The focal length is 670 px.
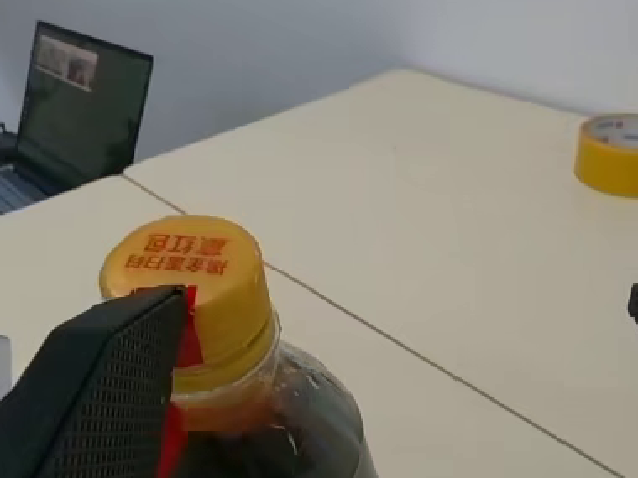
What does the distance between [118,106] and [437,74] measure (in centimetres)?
39.1

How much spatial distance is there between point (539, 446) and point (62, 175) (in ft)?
2.425

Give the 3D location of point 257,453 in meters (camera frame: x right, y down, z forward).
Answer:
(-0.013, 0.044, 0.136)

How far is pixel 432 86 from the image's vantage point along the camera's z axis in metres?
0.756

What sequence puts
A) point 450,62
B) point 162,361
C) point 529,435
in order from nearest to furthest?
point 162,361, point 529,435, point 450,62

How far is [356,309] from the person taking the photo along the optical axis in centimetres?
41.0

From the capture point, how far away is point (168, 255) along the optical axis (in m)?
0.126

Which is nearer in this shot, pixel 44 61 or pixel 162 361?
pixel 162 361

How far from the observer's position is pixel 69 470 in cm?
6.4

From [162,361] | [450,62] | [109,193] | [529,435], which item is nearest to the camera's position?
[162,361]

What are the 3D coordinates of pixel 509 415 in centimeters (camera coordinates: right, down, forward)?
(9.6, 8.8, 32.7)

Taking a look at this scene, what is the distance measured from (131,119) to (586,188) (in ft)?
1.778

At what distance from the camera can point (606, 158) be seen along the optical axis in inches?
19.74

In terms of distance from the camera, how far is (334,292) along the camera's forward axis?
16.79 inches

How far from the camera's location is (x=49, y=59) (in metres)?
0.857

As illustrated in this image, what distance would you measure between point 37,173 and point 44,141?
0.044 meters

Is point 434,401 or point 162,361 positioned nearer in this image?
point 162,361

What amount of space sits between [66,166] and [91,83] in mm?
117

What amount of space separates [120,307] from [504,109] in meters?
0.645

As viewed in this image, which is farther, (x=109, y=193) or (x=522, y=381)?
(x=109, y=193)

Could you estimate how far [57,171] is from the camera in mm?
876

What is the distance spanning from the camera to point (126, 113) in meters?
0.815

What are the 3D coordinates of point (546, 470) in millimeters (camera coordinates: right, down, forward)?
(104, 106, 297)
